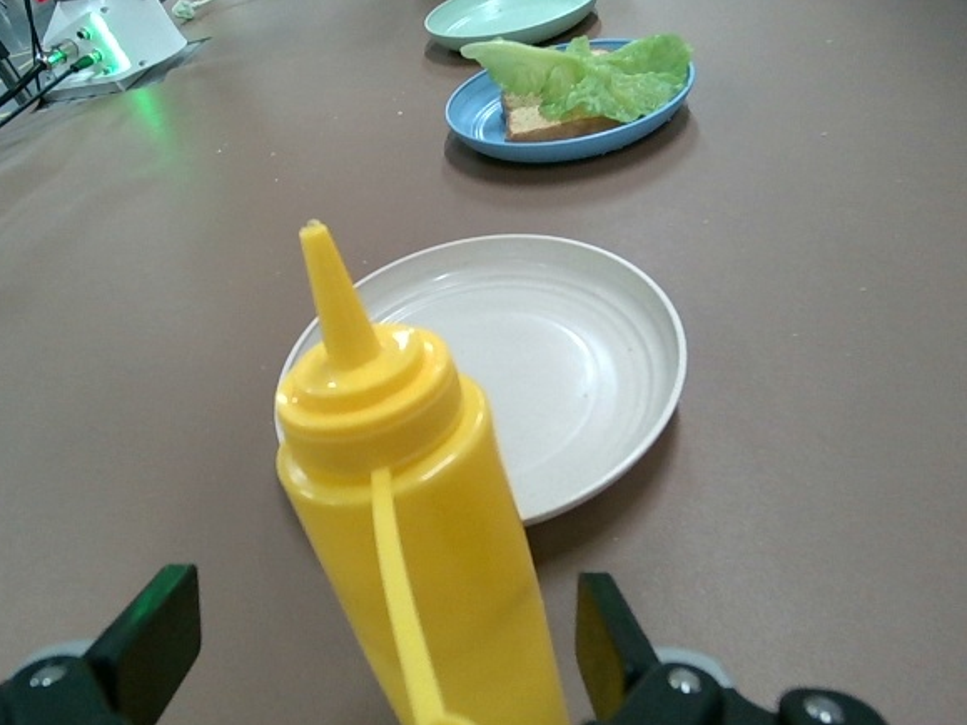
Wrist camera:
The gap between the jaw tips and the yellow squeeze bottle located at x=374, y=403 is about 5.9 cm.
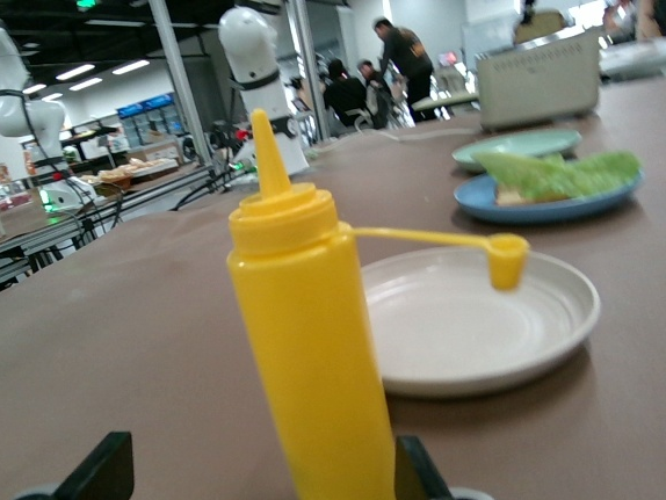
The gap between the jaw tips and the glossy yellow plastic squeeze bottle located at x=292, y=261 is about 7.1 cm.
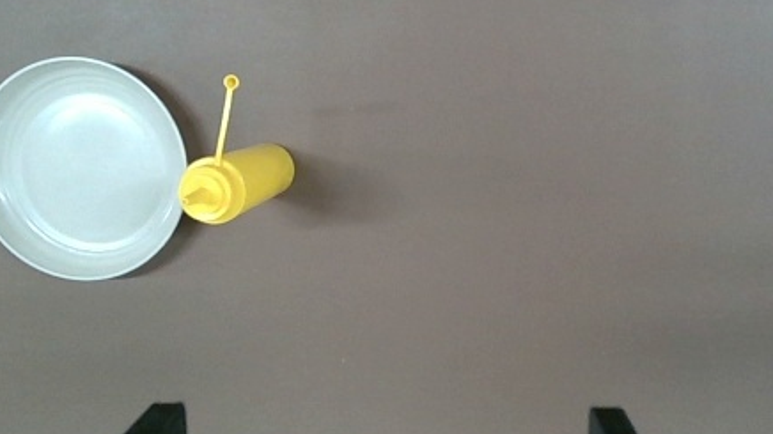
The gap between the jaw tips and the yellow squeeze bottle is about 34.1 cm.
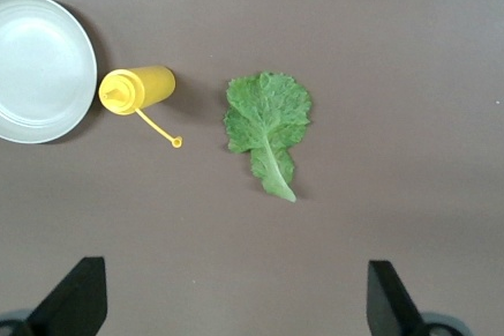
The gap between the jaw tips and the lettuce leaf is about 42.5 cm.
